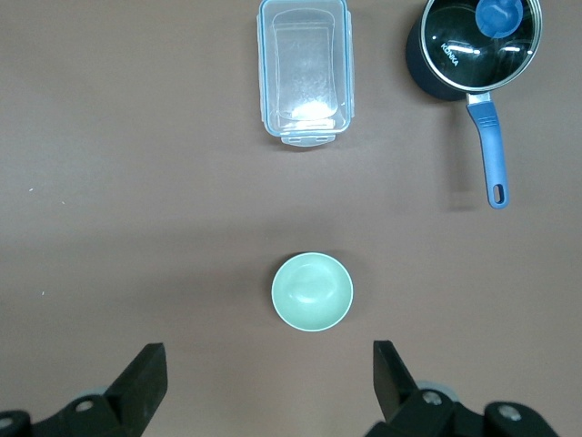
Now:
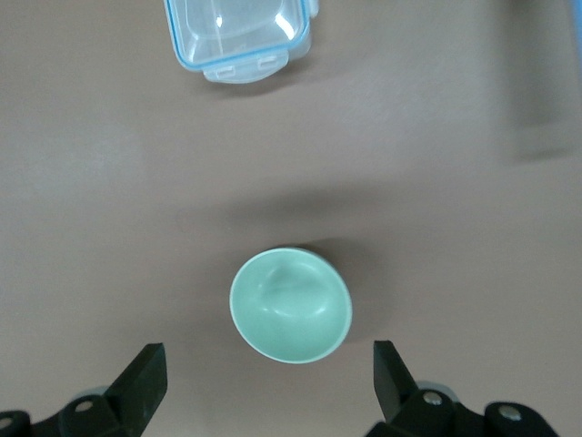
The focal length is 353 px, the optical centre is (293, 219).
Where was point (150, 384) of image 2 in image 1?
on the gripper
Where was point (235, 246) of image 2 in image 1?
[269, 250]
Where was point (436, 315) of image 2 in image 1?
[398, 303]
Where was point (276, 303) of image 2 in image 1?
[295, 292]
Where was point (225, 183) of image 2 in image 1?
[269, 206]
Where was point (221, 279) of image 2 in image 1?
[255, 274]
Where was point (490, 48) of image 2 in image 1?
[439, 146]
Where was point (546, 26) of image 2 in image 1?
[466, 139]
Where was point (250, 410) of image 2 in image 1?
[263, 375]
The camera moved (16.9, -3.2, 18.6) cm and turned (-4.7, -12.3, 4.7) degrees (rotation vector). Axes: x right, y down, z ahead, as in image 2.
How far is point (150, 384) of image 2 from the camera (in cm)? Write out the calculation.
In image 1: it moves with the camera, so can't triangulate
Depth by eye ≈ 13.2 cm
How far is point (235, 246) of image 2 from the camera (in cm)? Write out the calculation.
In image 1: (269, 250)
Lens distortion: small
With the camera's turn undone = (269, 250) rotated by (4.7, 12.3, -4.7) degrees = (347, 220)
Shift in x = 347 - 235 = 112 px
Pixels from centre = 347 - 293 = 54 px
Depth = (focal length * move right - pixels from centre * move ahead) / shift = (353 * 16.9 - 54 * 18.6) / 112 = (5965.7 - 1004.4) / 112 = 4961.3 / 112 = 44.3 cm
